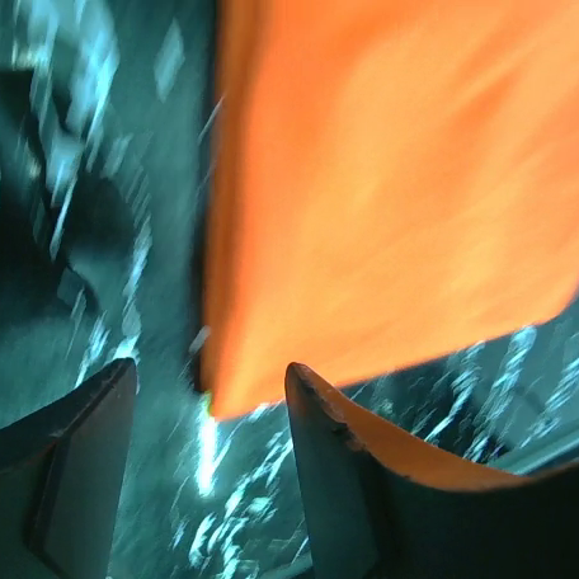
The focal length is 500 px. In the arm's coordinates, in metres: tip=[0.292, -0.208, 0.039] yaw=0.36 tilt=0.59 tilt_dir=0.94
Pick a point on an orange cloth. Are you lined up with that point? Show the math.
Orange cloth: pixel (415, 187)
Where the gripper would land: (164, 319)
Error right in the picture ≈ 0.093 m
Error up in the picture ≈ 0.040 m
Picture right, in the arm's axes = (cos(yaw), sin(yaw)) = (cos(0.36), sin(0.36)) = (0.936, 0.352)
Picture up, in the arm's axes = (-sin(yaw), cos(yaw)) = (-0.352, 0.936)
Move = error right × picture right + error up × picture up = 0.093 × (0.936, 0.352) + 0.040 × (-0.352, 0.936) = (0.073, 0.070) m
Target = tip + move = (0.292, -0.208) + (0.073, 0.070) = (0.365, -0.138) m
Distance to move = √(0.073² + 0.070²) = 0.101 m
Lined up (within 0.02 m)? 0.101 ≥ 0.02, so no
